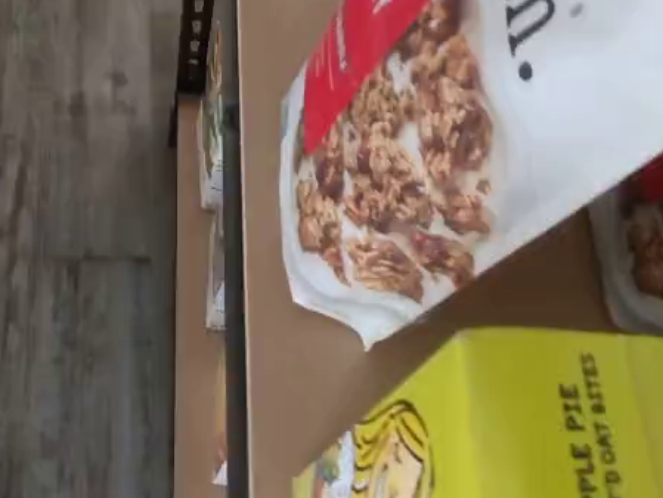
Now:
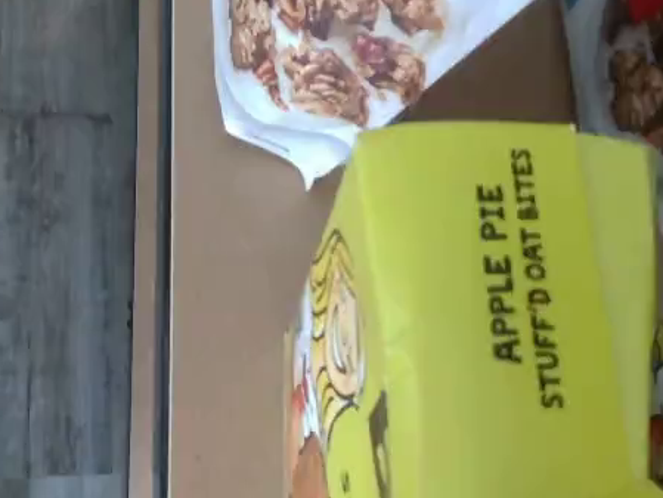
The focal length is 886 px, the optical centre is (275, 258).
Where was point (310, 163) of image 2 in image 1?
[370, 329]
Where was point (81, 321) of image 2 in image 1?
[123, 458]
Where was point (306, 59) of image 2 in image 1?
[369, 248]
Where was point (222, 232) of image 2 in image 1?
[293, 392]
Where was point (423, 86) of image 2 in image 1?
[472, 273]
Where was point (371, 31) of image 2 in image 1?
[426, 230]
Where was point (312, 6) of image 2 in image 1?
[375, 208]
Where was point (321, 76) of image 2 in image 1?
[381, 261]
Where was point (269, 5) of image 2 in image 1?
[335, 202]
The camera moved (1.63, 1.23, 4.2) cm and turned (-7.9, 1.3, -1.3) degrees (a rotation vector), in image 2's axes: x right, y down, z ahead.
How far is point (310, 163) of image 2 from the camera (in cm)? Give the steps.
Same point in image 1: (370, 329)
Lens distortion: small
Without the rotation = (370, 329) rotated by (7.9, -1.3, 1.3) degrees = (349, 209)
Shift in y = 209 − 163 = 46 px
Pixels from centre = 209 − 258 = -49 px
Depth = (focal length × move down − pixels from centre × move ahead) / shift = (886 × 1.23 − (-49) × 4.2) / 46 = (1089.78 − (-205.8)) / 46 = 1295.58 / 46 = 28.2 cm
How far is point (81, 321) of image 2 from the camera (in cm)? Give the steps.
Same point in image 1: (123, 458)
Lens distortion: small
Without the rotation = (123, 458) rotated by (7.9, -1.3, 1.3) degrees = (103, 330)
Shift in x = 103 − 81 = 22 px
Pixels from centre = 103 − 275 = -172 px
Depth = (focal length × move right − pixels from centre × move ahead) / shift = (886 × 1.63 − (-172) × 4.2) / 22 = (1444.18 − (-722.4)) / 22 = 2166.58 / 22 = 98.5 cm
